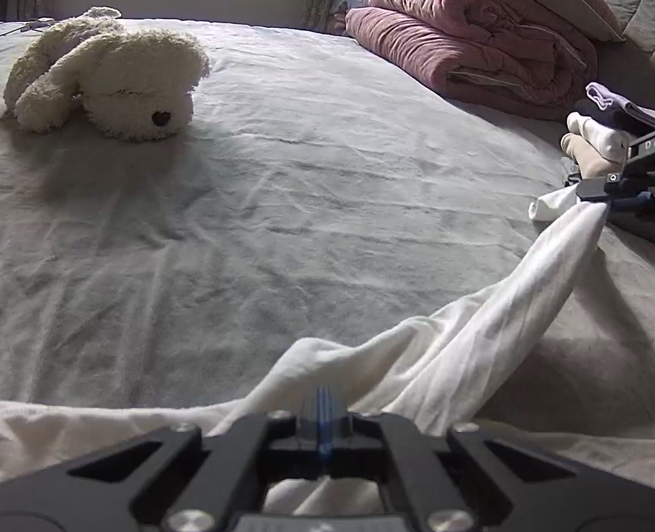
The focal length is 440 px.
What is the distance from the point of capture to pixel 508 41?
0.866 metres

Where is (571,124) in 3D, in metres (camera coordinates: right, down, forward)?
(0.384, -0.227, 0.598)

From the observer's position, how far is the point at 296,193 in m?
0.363

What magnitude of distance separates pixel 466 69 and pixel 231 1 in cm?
170.9

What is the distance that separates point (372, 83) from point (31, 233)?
28.10 inches

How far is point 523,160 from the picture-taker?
616 mm

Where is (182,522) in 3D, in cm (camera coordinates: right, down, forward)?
(-2.3, 4.0, 5.8)

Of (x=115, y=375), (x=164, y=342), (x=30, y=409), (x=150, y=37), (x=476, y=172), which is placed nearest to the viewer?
(x=30, y=409)

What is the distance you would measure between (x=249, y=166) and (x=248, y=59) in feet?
1.722

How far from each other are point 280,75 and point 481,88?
465mm

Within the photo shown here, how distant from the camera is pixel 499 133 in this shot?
71.4cm

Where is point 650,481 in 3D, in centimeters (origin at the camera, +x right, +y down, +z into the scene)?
(19.3, 12.4, 18.7)

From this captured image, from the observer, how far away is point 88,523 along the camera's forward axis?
2.08 inches

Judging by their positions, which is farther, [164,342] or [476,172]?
[476,172]

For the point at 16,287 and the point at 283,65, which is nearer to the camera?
the point at 16,287

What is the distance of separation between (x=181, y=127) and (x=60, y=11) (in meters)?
2.223

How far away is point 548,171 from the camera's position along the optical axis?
1.977 feet

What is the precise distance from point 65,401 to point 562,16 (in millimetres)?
1200

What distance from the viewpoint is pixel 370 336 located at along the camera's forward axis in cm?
24.4

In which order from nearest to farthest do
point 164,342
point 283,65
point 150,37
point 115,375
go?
point 115,375
point 164,342
point 150,37
point 283,65

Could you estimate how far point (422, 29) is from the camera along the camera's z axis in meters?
0.935

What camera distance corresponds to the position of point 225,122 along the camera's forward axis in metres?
0.467

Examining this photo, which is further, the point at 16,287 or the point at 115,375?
the point at 16,287
